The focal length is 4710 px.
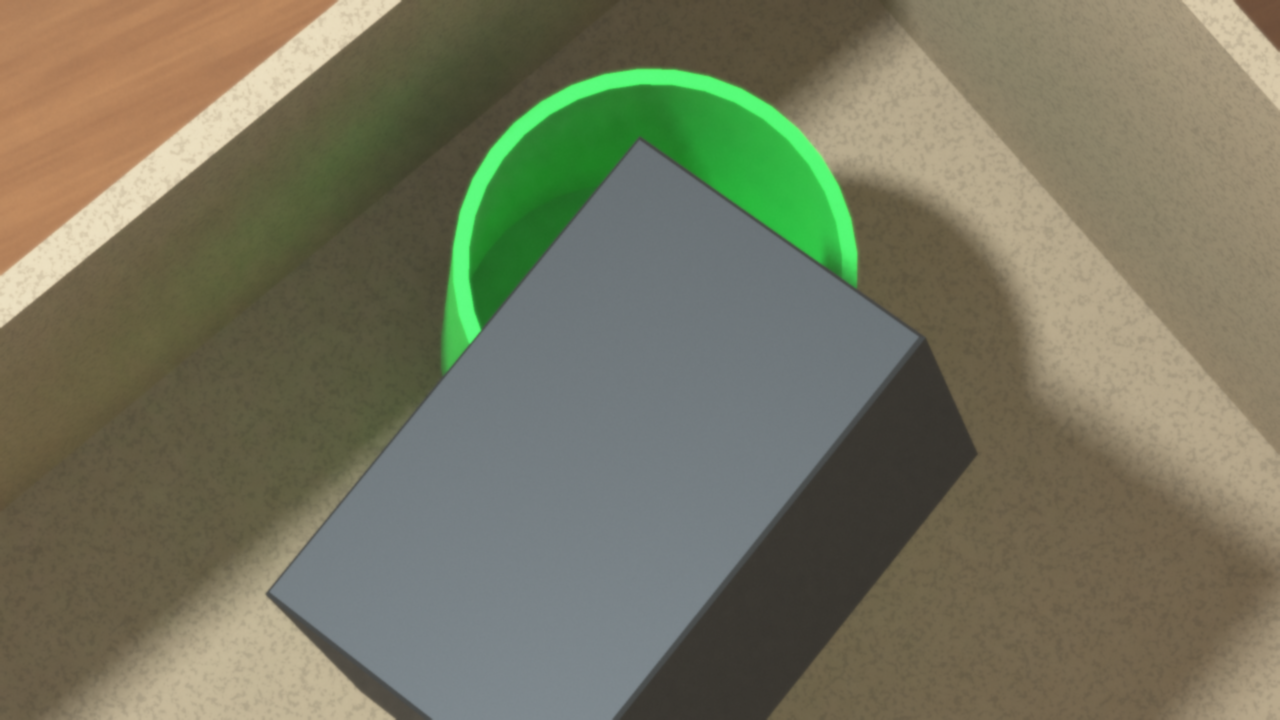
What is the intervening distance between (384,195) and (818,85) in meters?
0.098

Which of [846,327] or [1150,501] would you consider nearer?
[846,327]

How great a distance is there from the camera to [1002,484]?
1.023 meters

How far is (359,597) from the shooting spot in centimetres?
84.3

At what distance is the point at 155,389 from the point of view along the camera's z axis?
3.327 feet

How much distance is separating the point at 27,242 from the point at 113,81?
0.040 metres

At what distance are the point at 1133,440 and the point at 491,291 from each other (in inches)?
5.65

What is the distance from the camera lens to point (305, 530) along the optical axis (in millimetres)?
1011

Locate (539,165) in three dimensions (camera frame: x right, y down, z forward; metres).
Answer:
(-0.021, -0.040, 0.976)

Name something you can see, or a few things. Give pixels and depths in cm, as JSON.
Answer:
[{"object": "box", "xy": [636, 479], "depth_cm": 84.0}]

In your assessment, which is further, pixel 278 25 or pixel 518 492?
pixel 278 25

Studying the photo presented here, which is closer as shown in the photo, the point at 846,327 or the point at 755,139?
the point at 846,327

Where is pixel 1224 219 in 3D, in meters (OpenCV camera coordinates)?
(0.117, -0.028, 0.942)

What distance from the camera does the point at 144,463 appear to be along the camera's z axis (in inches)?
39.80

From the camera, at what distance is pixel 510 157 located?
936mm

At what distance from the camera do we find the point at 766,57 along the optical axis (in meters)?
1.036

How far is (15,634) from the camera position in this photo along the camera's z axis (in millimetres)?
1003

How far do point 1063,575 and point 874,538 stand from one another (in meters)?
0.149
